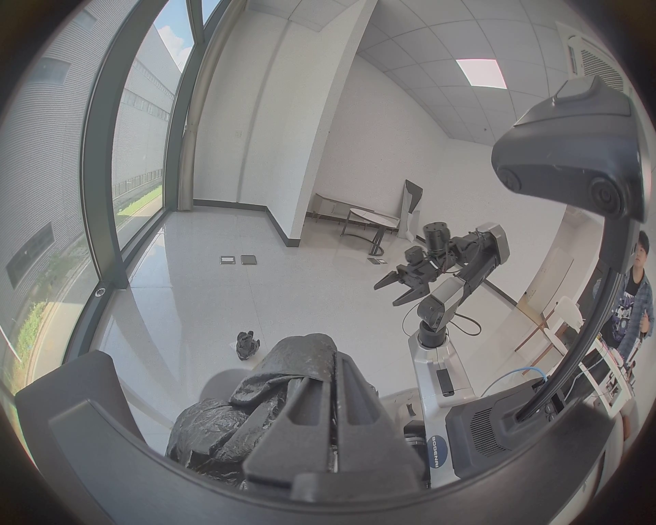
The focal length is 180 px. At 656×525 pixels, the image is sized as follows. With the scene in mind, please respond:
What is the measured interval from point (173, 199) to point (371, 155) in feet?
10.249

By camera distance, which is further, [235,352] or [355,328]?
[355,328]

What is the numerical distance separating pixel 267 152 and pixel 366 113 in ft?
6.006

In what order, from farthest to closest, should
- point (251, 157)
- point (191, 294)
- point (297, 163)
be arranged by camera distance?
point (251, 157)
point (297, 163)
point (191, 294)

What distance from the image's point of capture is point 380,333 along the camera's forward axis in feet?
3.503

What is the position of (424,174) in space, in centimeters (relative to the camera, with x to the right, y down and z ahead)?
(229.7, -214.4, 363.0)

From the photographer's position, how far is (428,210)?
407.6 centimetres

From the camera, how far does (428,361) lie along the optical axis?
439 mm

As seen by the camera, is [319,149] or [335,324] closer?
[335,324]

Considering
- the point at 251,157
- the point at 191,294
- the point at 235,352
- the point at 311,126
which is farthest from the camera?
the point at 251,157

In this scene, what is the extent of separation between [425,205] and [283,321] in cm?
464.7

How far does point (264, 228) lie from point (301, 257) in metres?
0.710

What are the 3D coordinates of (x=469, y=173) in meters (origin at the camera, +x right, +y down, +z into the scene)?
(3.286, -2.092, 3.119)

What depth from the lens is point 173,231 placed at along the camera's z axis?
1.319m

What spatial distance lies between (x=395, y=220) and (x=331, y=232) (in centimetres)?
184.5

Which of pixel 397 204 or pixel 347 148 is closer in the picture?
pixel 347 148

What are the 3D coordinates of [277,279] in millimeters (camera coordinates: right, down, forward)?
(-369, 117, 1244)

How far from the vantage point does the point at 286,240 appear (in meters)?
1.761

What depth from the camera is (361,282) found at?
1.580 m

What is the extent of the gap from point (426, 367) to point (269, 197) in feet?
8.495

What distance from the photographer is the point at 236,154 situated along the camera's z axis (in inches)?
75.84

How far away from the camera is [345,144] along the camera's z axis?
2531 millimetres

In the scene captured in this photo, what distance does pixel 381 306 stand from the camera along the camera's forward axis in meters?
1.346
